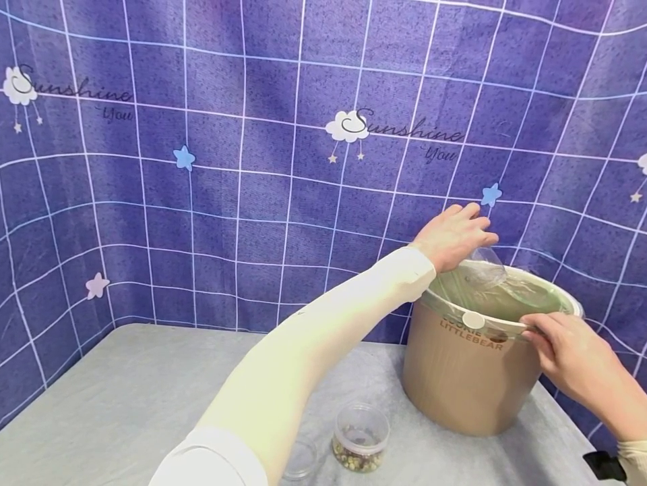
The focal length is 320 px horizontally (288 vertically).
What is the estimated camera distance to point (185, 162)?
636 mm

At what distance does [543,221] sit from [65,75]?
3.170ft

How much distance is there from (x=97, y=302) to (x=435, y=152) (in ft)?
2.65

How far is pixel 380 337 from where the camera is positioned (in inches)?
32.03

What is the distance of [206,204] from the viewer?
2.177 ft

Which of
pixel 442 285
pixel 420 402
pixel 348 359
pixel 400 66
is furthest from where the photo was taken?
pixel 348 359

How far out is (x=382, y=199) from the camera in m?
0.62

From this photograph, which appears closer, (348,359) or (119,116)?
(119,116)

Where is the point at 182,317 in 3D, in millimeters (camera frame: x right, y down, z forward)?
(-361, 211, 816)

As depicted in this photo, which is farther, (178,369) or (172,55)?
(178,369)

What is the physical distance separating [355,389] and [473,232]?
42.3 cm

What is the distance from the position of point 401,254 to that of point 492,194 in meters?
0.34

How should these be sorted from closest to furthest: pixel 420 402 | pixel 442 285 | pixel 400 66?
pixel 400 66 < pixel 420 402 < pixel 442 285

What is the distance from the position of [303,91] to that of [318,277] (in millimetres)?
426

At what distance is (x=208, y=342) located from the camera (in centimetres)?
74.4

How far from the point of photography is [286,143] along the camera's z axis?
24.31 inches

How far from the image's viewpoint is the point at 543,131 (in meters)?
0.61

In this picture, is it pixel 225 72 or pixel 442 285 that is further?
pixel 442 285

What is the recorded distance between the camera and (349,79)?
543 millimetres

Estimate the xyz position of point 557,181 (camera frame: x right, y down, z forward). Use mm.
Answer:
(470, -137, 651)

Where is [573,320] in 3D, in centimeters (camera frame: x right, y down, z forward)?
(31.9, 10.9, 41.5)

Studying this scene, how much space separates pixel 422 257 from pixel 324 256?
33.5cm

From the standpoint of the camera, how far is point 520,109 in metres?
0.58
